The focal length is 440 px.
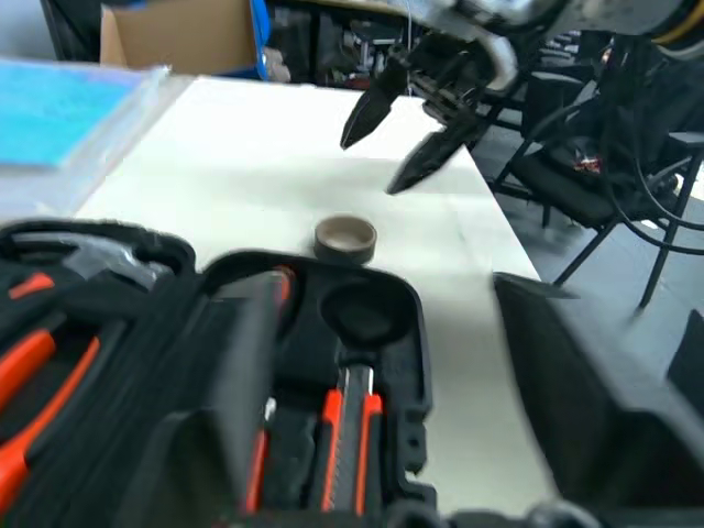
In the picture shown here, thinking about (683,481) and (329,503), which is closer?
(683,481)

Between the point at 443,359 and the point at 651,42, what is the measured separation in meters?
0.262

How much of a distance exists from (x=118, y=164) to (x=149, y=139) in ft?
0.208

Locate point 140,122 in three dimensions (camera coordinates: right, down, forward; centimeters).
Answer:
(-23.6, -16.0, 48.0)

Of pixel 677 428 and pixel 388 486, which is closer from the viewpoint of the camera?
pixel 677 428

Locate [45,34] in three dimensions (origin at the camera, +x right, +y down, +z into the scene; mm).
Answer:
(-651, -494, 913)

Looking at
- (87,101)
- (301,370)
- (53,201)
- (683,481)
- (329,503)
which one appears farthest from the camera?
(87,101)

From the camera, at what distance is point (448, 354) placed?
27.1 centimetres

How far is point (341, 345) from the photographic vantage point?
24.5cm

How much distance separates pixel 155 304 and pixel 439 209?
0.891 feet

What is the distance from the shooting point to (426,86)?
29.1 cm

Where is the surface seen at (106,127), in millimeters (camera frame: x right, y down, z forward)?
(-259, -147, 454)

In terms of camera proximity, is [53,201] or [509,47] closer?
[509,47]

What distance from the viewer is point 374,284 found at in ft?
0.934

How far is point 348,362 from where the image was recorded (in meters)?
0.238

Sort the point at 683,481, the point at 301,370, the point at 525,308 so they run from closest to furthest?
the point at 683,481 < the point at 525,308 < the point at 301,370

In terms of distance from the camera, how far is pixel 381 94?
318 millimetres

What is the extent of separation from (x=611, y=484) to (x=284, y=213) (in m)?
0.325

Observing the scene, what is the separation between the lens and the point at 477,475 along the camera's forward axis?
0.211 meters

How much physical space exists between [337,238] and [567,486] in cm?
28.8

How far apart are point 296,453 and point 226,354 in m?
0.135

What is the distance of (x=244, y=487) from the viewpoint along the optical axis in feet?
0.262

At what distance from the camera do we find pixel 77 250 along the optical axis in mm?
271
